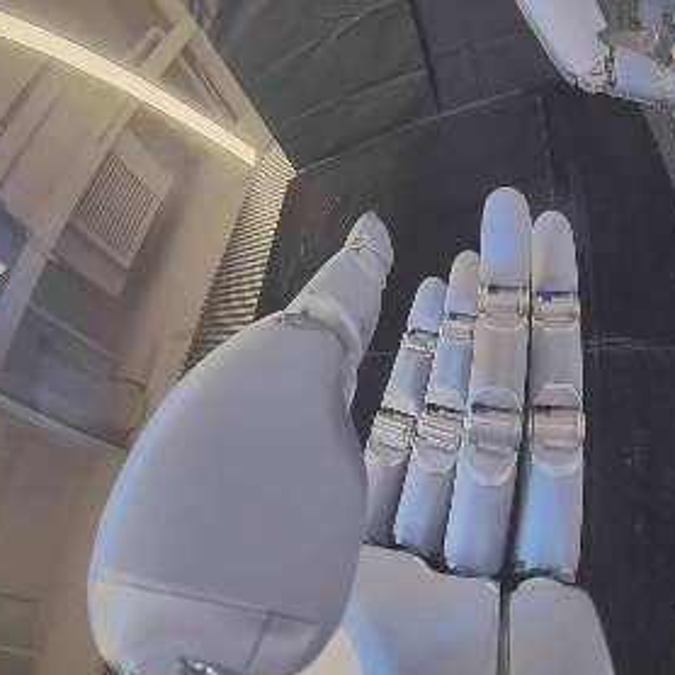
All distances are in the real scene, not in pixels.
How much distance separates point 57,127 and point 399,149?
1961 millimetres

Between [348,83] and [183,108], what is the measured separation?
107.0 cm

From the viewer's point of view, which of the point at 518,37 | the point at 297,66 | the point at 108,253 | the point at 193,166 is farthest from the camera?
the point at 193,166

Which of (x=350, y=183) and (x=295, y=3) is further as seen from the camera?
(x=350, y=183)

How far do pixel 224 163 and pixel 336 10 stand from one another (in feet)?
4.707

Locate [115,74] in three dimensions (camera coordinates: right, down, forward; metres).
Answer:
(-1.032, -1.010, 1.158)

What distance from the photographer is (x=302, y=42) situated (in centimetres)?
104.3

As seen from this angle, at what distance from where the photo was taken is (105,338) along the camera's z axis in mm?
1648

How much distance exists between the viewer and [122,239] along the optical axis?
1.777 m

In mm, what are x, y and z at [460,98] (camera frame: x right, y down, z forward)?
(478, -743, 1110)

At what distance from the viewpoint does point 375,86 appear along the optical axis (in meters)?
1.122

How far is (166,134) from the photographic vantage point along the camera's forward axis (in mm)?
1959

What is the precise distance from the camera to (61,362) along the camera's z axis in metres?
1.454

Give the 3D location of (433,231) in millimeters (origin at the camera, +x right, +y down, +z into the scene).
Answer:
(294, -261, 971)

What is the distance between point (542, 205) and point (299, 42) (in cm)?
94.9

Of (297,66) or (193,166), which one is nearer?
(297,66)

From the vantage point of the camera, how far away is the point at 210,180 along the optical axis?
2.117 meters

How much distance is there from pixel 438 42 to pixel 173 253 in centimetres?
177.1

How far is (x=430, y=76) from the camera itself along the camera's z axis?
1076mm

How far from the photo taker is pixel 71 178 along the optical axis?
1.451 m

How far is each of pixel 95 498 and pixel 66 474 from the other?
20.7 cm

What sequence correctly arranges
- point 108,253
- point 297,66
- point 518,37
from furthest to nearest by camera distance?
point 108,253, point 297,66, point 518,37

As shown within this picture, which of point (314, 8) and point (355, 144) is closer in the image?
point (314, 8)
